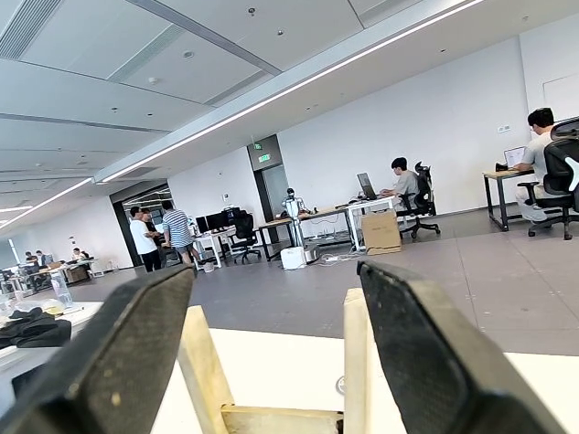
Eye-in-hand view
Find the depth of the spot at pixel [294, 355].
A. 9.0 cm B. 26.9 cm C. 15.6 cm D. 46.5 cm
D
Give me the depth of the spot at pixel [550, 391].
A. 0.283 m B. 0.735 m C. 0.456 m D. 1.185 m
A
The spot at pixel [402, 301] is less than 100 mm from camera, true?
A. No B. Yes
B
